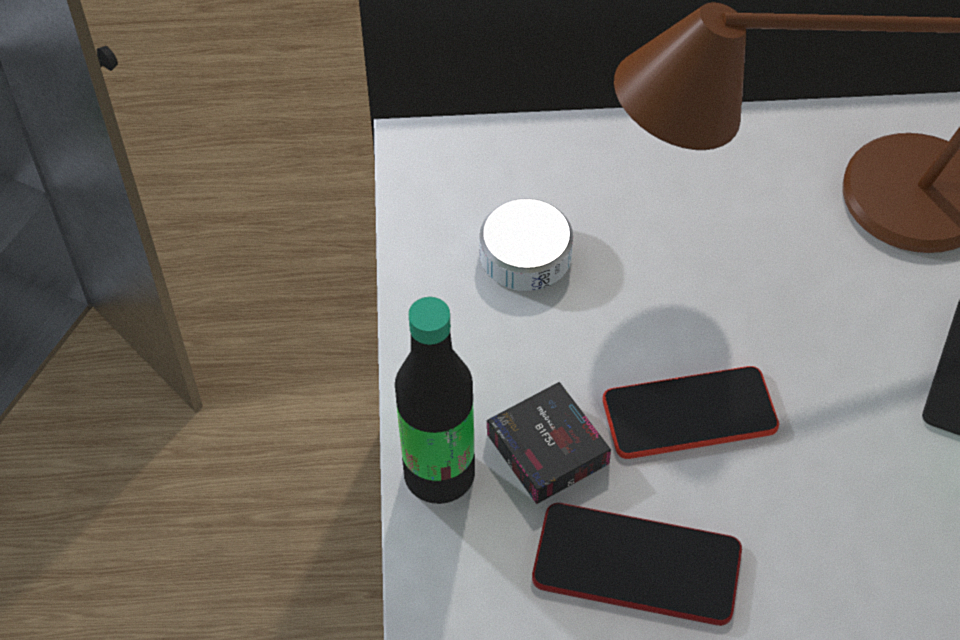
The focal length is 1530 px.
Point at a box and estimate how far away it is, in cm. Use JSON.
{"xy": [548, 442], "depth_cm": 126.5}
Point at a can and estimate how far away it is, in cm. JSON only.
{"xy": [526, 244], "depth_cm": 137.2}
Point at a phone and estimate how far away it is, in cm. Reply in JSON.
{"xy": [689, 412], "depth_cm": 130.1}
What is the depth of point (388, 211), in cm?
144.1
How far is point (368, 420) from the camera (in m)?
2.14
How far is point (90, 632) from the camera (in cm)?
196.4
